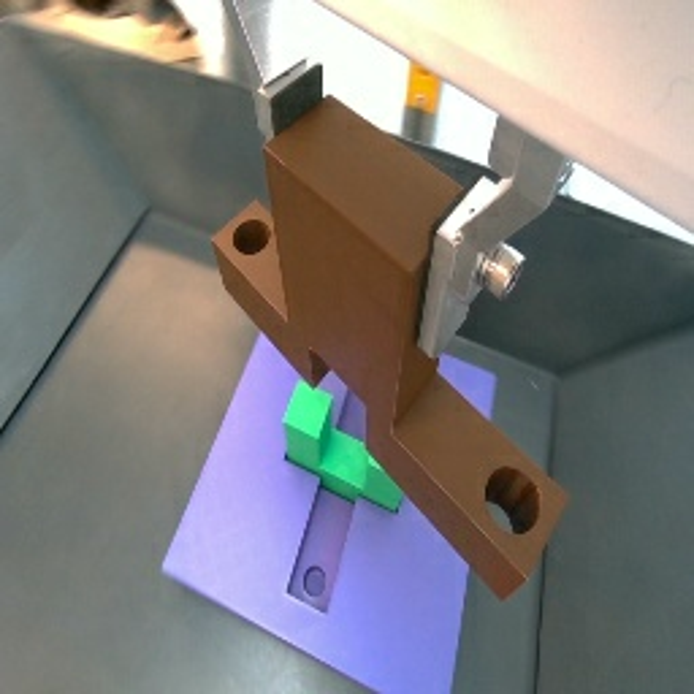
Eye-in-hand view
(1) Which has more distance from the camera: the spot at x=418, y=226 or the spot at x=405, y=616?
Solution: spot at x=405, y=616
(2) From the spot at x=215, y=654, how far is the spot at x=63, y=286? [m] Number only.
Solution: 0.345
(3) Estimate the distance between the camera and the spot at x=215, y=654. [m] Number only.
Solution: 0.354
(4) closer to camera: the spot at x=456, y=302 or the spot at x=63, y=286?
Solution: spot at x=456, y=302
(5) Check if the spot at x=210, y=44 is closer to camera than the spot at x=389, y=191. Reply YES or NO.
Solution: NO.
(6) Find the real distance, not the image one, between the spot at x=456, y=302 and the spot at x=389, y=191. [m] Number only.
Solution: 0.030
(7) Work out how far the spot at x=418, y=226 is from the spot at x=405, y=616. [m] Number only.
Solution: 0.276
